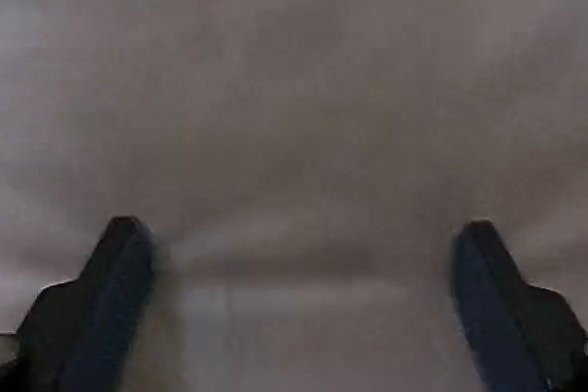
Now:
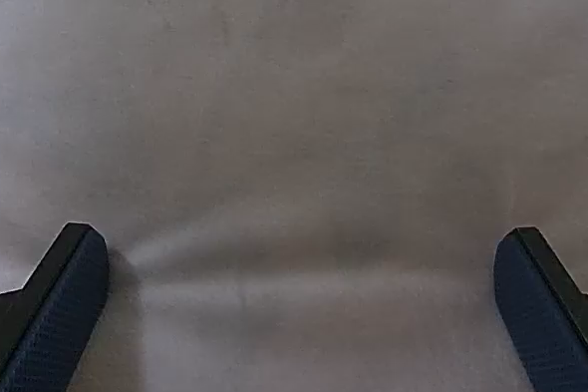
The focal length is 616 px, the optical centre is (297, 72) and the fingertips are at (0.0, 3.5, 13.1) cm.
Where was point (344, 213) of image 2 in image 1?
[333, 227]
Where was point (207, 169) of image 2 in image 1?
[201, 184]
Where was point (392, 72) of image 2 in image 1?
[380, 91]
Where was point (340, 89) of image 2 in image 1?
[330, 107]
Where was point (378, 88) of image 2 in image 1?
[366, 106]
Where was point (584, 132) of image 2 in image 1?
[564, 150]
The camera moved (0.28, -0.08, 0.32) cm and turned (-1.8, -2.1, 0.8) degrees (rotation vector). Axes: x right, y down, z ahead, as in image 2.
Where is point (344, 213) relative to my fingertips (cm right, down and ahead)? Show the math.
Same point in image 1: (333, 227)
Lens distortion: small
Corrected for the turn = (333, 227) rotated by (1.8, 2.1, -0.8) degrees = (357, 206)
Shift in x = 357 - 344 = 13 px
Pixels from centre = 357 - 297 = 60 px
Depth = (focal length * move right - pixels from centre * move ahead) / shift = (616 * 0.28 - 60 * 0.32) / 13 = (172.48 - 19.2) / 13 = 153.28 / 13 = 11.8 cm
Right of the camera = (x - centre x) * depth / focal length = (344 - 297) * 11.8 / 616 = 0.9 cm
Down from the camera = (y - centre y) * depth / focal length = (213 - 72) * 11.8 / 616 = 2.7 cm
From the fingertips = (right, down, depth) - fingertips = (0.9, 2.7, 11.8) - (0.0, 3.5, 13.1) = (0.9, -0.8, -1.3) cm
Is that point where the fingertips would close? maybe
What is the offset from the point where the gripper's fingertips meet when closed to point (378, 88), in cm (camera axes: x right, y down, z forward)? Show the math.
Same point in image 1: (366, 106)
Lens distortion: small
Corrected for the turn = (366, 106) rotated by (1.8, 2.1, -0.8) degrees = (389, 86)
Shift in x = 389 - 378 = 11 px
Pixels from centre = 389 - 297 = 92 px
Depth = (focal length * move right - pixels from centre * move ahead) / shift = (616 * 0.28 - 92 * 0.32) / 11 = (172.48 - 29.44) / 11 = 143.04 / 11 = 13.0 cm
Right of the camera = (x - centre x) * depth / focal length = (378 - 297) * 13.0 / 616 = 1.7 cm
Down from the camera = (y - centre y) * depth / focal length = (88 - 72) * 13.0 / 616 = 0.3 cm
From the fingertips = (right, down, depth) - fingertips = (1.7, 0.3, 13.0) - (0.0, 3.5, 13.1) = (1.7, -3.2, -0.1) cm
Is that point where the fingertips would close? no
